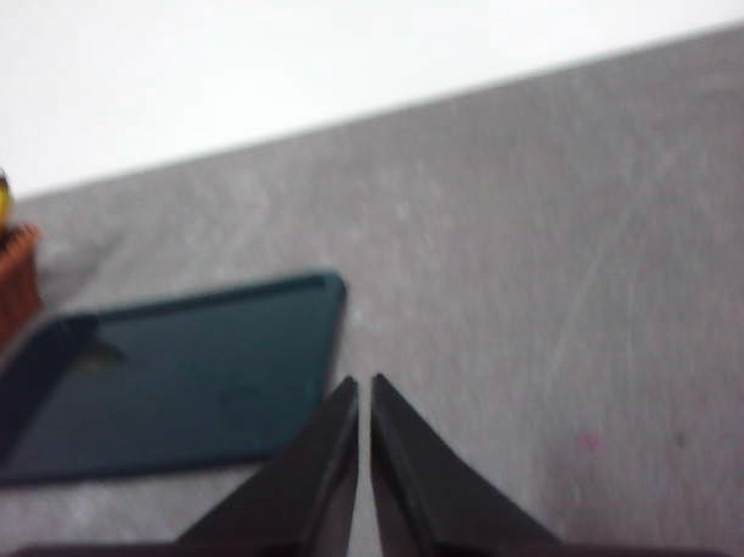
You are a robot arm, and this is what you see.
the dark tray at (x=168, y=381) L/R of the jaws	left
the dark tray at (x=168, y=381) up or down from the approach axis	down
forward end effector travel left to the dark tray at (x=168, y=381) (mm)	207
